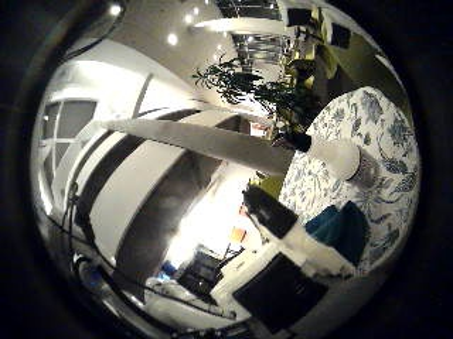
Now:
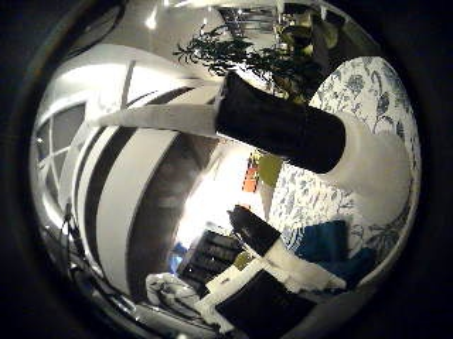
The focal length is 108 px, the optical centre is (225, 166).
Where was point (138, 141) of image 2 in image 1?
[145, 151]
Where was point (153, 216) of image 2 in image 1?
[148, 228]
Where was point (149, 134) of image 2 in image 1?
[157, 147]
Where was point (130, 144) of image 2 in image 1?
[137, 153]
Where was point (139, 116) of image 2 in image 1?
[149, 128]
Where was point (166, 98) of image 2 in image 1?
[176, 116]
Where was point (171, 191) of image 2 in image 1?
[170, 205]
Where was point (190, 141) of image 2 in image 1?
[195, 161]
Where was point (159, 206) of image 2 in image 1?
[155, 219]
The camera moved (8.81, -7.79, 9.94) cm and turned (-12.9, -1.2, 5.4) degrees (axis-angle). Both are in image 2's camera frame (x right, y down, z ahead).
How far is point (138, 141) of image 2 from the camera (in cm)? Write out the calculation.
In image 1: (145, 151)
Lens distortion: too large to triangulate
Depth by eye ≈ 193.2 cm
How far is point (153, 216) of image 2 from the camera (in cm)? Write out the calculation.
In image 1: (148, 228)
Lens distortion: too large to triangulate
Depth by eye ≈ 181.3 cm
